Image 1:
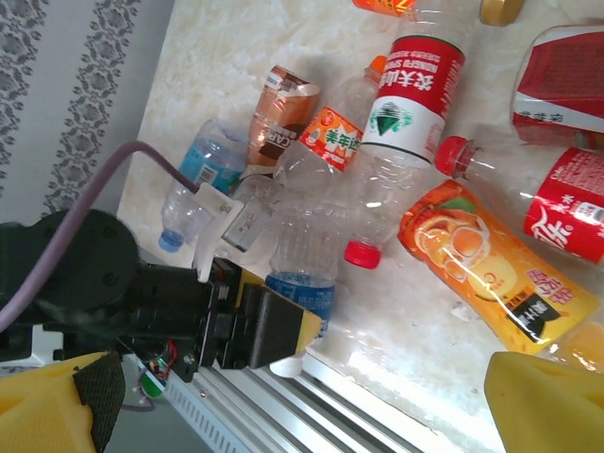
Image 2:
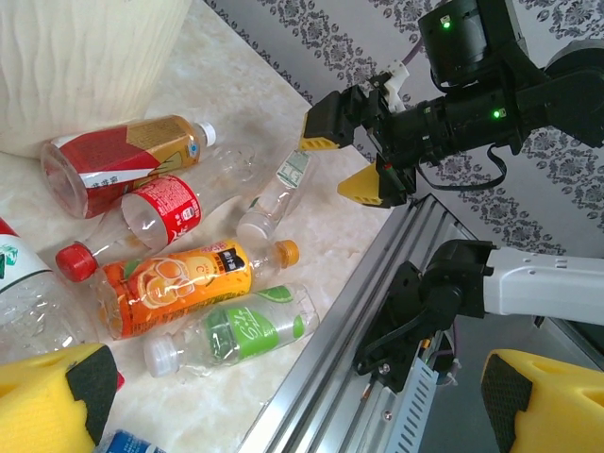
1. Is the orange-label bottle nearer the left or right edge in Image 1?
right
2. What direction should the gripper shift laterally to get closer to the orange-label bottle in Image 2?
left
